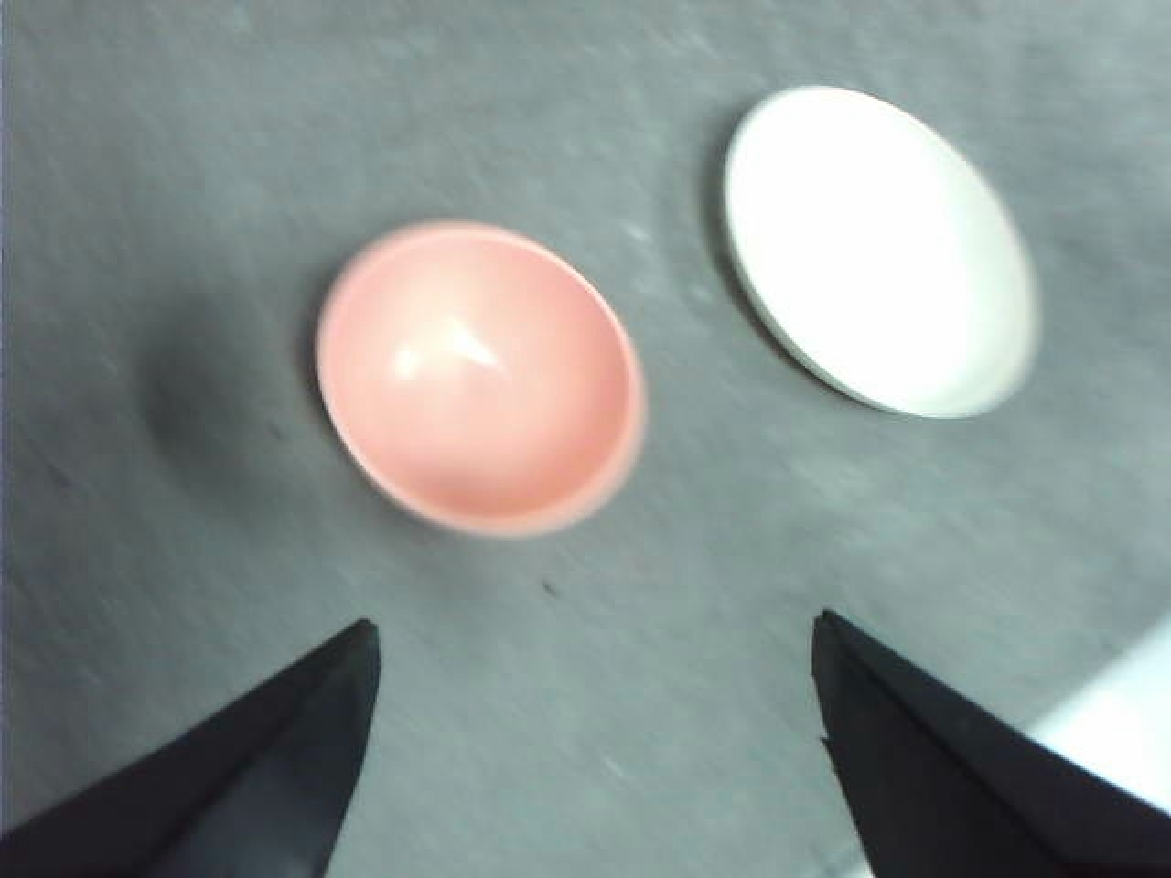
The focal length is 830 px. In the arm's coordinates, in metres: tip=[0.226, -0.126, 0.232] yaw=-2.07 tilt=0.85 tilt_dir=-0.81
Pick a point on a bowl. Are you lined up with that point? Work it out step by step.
Bowl: at (482, 374)
Spot straight below the gripper: (412, 756)
Offset right in the image ~ 0.012 m
Offset up in the image ~ 0.153 m
Image right, in the arm's axes = (cos(yaw), sin(yaw)) = (cos(-2.07), sin(-2.07)) = (-0.479, -0.878)
Image up, in the arm's axes = (-sin(yaw), cos(yaw)) = (0.878, -0.479)
Move = offset right * image right + offset up * image up = 0.012 * (-0.479, -0.878) + 0.153 * (0.878, -0.479) = (0.129, -0.084) m
Target = tip + move = (0.226, -0.126) + (0.129, -0.084) = (0.355, -0.210) m
Distance to move = sqrt(0.129**2 + (-0.084)**2) = 0.154 m
Lined up (within 0.02 m)? 0.154 >= 0.02, so no
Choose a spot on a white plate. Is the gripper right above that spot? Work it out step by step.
White plate: at (880, 255)
Spot straight below the gripper: (412, 756)
Offset right in the image ~ 0.238 m
Offset up in the image ~ 0.273 m
Image right, in the arm's axes = (cos(yaw), sin(yaw)) = (cos(-2.07), sin(-2.07)) = (-0.479, -0.878)
Image up, in the arm's axes = (-sin(yaw), cos(yaw)) = (0.878, -0.479)
Move = offset right * image right + offset up * image up = 0.238 * (-0.479, -0.878) + 0.273 * (0.878, -0.479) = (0.126, -0.340) m
Target = tip + move = (0.226, -0.126) + (0.126, -0.340) = (0.352, -0.466) m
Distance to move = sqrt(0.126**2 + (-0.340)**2) = 0.363 m
Lined up (within 0.02 m)? 0.363 >= 0.02, so no
